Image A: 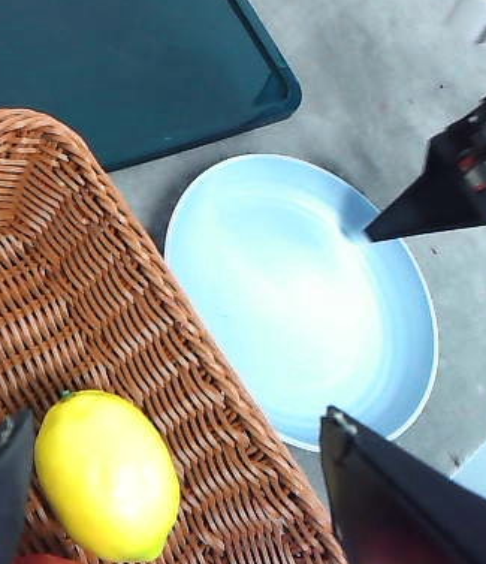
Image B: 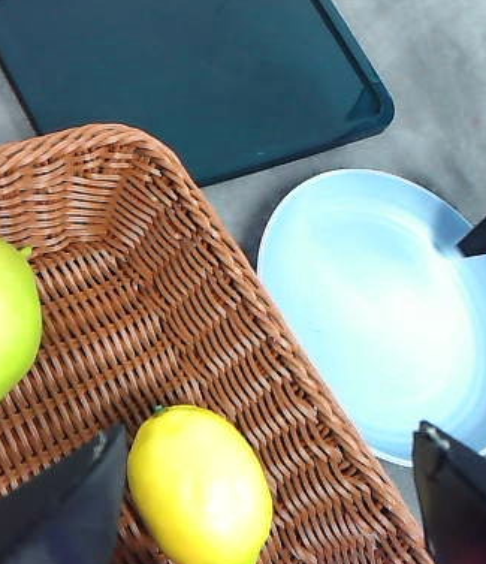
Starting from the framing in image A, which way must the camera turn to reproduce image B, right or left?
left
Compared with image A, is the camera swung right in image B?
no
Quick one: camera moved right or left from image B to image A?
right
